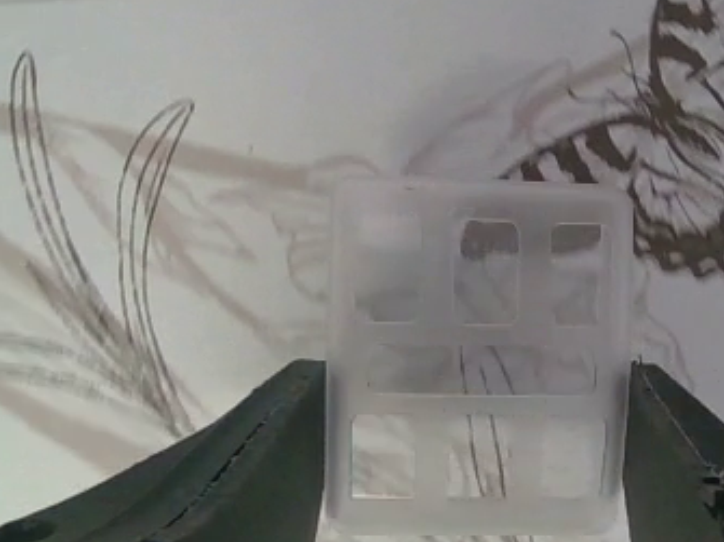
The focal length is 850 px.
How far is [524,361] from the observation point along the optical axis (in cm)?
16.2

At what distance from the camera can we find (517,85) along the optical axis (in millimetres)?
168

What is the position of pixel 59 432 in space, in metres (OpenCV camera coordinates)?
(-0.059, 0.032, 0.177)

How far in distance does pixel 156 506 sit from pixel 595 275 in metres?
0.105

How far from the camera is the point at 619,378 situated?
162 millimetres

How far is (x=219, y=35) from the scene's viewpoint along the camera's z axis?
169 mm

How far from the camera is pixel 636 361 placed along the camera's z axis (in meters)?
0.172

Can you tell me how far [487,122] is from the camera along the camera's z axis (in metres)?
0.169

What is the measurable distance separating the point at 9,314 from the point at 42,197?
0.078 ft

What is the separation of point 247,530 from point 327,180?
0.298 ft

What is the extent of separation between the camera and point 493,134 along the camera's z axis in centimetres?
16.9

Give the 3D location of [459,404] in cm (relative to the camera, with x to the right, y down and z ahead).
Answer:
(1.9, 2.6, 16.2)

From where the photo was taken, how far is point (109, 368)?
176 millimetres

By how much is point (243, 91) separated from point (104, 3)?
0.099 feet

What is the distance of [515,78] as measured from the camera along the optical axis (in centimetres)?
16.8

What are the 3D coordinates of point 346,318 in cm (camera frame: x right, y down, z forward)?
(-0.2, 0.9, 16.3)

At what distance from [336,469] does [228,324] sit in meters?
0.037

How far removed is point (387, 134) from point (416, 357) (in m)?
0.044
